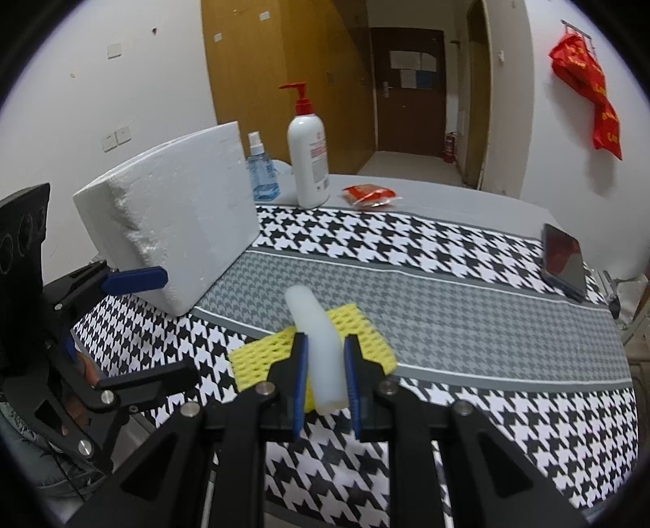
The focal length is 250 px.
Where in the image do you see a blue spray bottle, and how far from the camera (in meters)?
(262, 173), 0.403 meters

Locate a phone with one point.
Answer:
(565, 260)

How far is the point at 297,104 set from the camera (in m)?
0.293

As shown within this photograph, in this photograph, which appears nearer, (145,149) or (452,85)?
(145,149)

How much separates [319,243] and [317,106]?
5.339ft

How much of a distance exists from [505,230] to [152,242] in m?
0.440

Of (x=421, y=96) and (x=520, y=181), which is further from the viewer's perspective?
(x=421, y=96)

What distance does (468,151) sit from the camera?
6.837 feet

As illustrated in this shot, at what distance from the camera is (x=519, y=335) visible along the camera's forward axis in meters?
0.172

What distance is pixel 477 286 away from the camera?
8.87 inches

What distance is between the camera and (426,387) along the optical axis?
0.158 m

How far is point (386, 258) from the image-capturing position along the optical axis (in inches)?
10.69

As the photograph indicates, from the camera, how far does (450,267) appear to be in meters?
0.251

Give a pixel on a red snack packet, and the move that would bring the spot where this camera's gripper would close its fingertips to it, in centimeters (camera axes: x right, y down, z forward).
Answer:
[370,194], offset (6.4, -15.7, 21.9)

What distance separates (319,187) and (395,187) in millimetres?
147

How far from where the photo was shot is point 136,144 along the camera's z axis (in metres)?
0.871

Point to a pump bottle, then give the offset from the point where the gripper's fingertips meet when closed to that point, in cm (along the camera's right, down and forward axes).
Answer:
[309,156], offset (-2.5, -20.8, 19.8)

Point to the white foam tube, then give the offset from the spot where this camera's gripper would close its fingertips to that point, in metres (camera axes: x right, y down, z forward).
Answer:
(321, 353), offset (-0.003, 0.003, -0.007)

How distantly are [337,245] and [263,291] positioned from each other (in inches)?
4.22

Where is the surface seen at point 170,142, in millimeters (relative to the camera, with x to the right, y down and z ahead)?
(-227, -196, 273)

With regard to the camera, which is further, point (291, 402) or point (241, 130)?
point (241, 130)

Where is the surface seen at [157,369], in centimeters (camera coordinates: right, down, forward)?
(-7.7, 4.3, 8.9)
